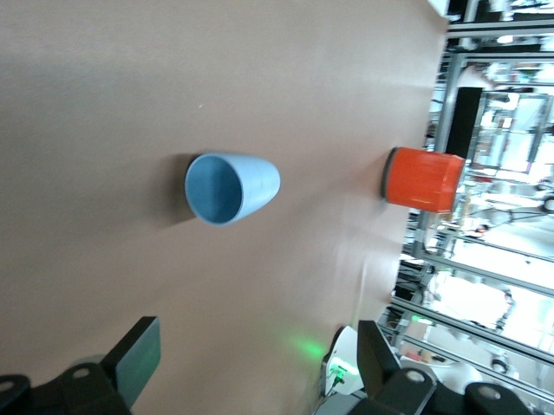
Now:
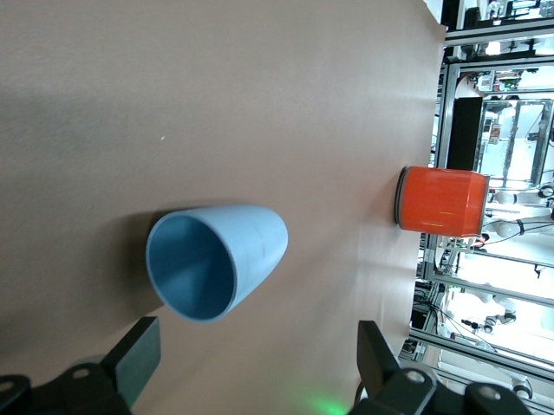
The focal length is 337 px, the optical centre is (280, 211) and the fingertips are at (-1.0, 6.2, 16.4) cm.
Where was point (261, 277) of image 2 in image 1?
[258, 205]
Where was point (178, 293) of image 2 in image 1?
[203, 205]
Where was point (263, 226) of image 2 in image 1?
[264, 171]
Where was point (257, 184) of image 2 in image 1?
[262, 145]
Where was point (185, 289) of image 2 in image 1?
[208, 204]
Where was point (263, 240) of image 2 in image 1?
[262, 180]
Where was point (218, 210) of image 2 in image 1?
[235, 156]
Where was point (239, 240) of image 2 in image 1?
[247, 177]
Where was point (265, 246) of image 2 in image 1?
[263, 185]
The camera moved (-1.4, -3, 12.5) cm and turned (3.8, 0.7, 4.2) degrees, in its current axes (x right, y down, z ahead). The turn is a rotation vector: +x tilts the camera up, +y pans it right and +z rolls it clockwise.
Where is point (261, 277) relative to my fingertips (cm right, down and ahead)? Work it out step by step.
Same point in image 1: (258, 205)
Lens distortion: small
Corrected for the turn = (258, 205) rotated by (-3.8, -0.7, -4.2) degrees = (254, 229)
Disparity in y = 229 - 277 = -48 px
Pixels from centre = 229 - 211 = 18 px
Depth = (focal length * move down - pixels from centre * move ahead) / disparity = (337 * (-3) - 18 * 12.5) / (-48) = (-1011 - 225) / (-48) = -1236 / (-48) = 25.8 cm
Right of the camera = (x - centre x) * depth / focal length = (261 - 280) * 25.8 / 337 = -1.5 cm
Down from the camera = (y - centre y) * depth / focal length = (277 - 211) * 25.8 / 337 = 5.1 cm
Offset = (right, down, depth) - fingertips = (-1.5, 5.1, 25.8) - (-1.0, 6.2, 16.4) = (-0.5, -1.1, 9.4) cm
Would the fingertips close on that exact spot? no
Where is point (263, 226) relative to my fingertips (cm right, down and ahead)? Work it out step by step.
Same point in image 1: (264, 171)
Lens distortion: small
Corrected for the turn = (264, 171) rotated by (-3.8, -0.7, -4.2) degrees = (258, 195)
Disparity in y = 195 - 226 = -31 px
Pixels from centre = 195 - 211 = -16 px
Depth = (focal length * move down - pixels from centre * move ahead) / disparity = (337 * (-3) - (-16) * 12.5) / (-31) = (-1011 - (-200)) / (-31) = -811 / (-31) = 26.2 cm
Right of the camera = (x - centre x) * depth / focal length = (263 - 280) * 26.2 / 337 = -1.3 cm
Down from the camera = (y - centre y) * depth / focal length = (226 - 211) * 26.2 / 337 = 1.2 cm
Offset = (right, down, depth) - fingertips = (-1.3, 1.2, 26.2) - (-1.0, 6.2, 16.4) = (-0.3, -5.0, 9.8) cm
Would the fingertips close on that exact spot? no
